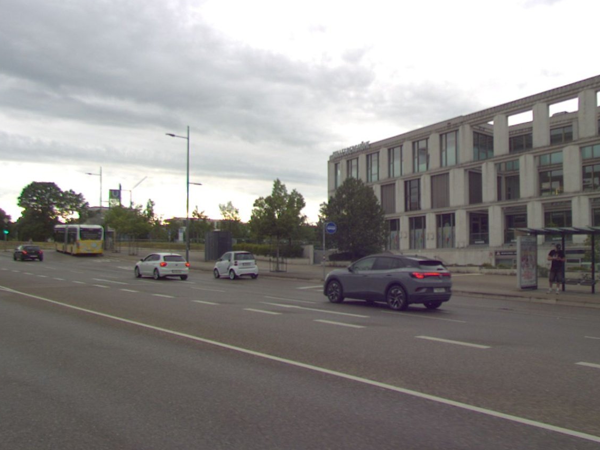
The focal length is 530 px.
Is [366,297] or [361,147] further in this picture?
[361,147]

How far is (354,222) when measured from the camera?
131 ft

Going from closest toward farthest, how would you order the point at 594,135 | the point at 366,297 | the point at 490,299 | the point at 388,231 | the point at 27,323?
the point at 27,323
the point at 366,297
the point at 490,299
the point at 594,135
the point at 388,231

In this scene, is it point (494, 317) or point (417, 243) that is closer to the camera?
point (494, 317)

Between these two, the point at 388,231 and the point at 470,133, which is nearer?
the point at 388,231

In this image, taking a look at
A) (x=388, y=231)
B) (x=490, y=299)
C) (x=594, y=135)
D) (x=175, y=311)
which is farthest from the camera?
(x=388, y=231)

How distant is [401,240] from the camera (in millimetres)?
56453

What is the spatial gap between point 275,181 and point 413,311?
2116cm

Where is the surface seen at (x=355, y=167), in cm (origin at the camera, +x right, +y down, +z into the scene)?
(718, -711, 6673)

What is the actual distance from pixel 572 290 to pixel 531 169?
80.4 ft

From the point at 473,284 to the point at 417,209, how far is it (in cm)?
4120

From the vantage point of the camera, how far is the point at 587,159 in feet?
149

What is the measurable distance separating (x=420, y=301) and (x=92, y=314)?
8.08 metres

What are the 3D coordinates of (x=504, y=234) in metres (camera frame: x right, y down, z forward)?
(18.12, 0.80, 44.81)

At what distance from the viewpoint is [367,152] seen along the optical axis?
6239 centimetres

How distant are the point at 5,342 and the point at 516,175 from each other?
166 ft

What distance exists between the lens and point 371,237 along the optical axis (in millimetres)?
40074

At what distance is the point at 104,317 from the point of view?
11.8 metres

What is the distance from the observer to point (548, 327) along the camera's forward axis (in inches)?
451

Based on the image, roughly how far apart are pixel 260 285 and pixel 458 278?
14305 mm

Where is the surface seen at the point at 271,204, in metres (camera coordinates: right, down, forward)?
(-1.65, -1.24, 33.33)

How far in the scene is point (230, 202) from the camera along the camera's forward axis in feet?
205

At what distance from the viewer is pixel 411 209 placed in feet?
182
